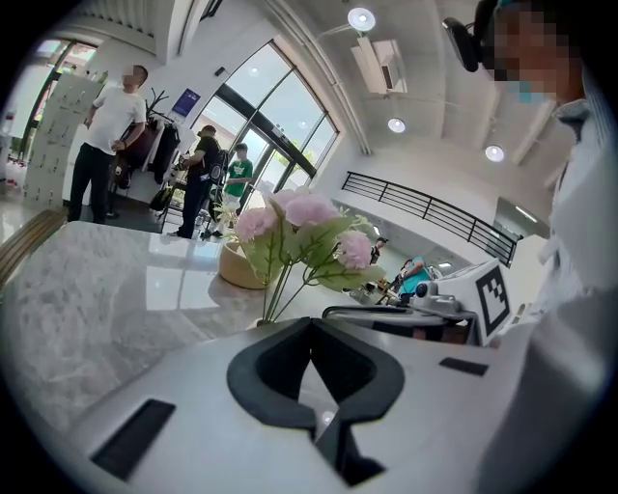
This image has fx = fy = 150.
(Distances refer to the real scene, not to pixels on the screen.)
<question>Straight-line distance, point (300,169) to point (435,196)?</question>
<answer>Approximately 432 cm.</answer>
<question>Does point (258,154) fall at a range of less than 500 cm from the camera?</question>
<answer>Yep.</answer>
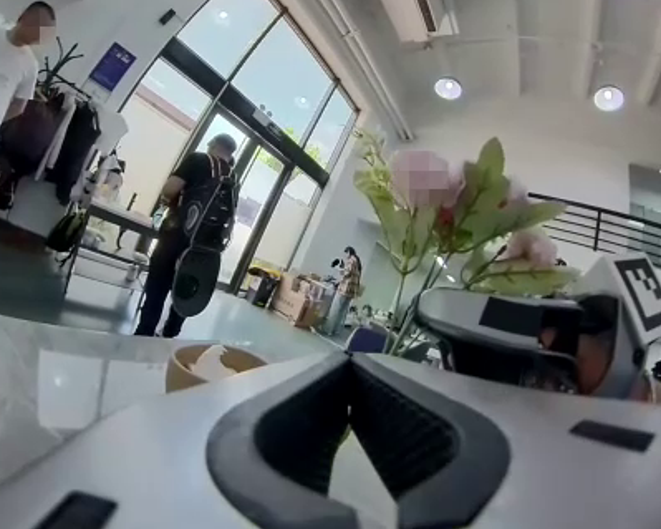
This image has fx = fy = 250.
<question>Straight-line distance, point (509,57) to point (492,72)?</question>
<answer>Approximately 54 cm.</answer>
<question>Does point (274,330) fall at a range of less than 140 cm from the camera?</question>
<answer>Nope.</answer>
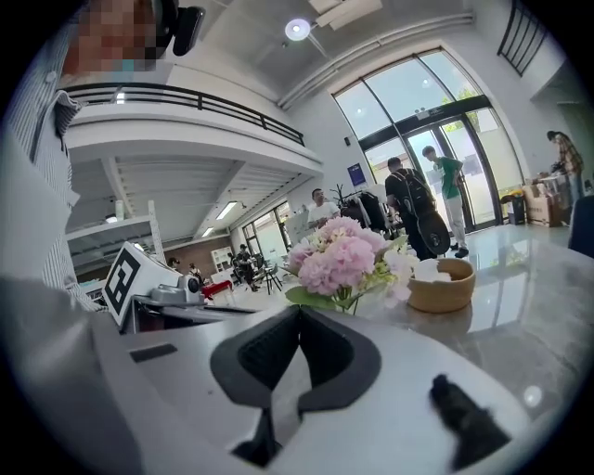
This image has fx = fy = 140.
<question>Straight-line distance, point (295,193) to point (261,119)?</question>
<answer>Approximately 209 cm.</answer>
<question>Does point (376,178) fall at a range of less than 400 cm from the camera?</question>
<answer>Yep.</answer>
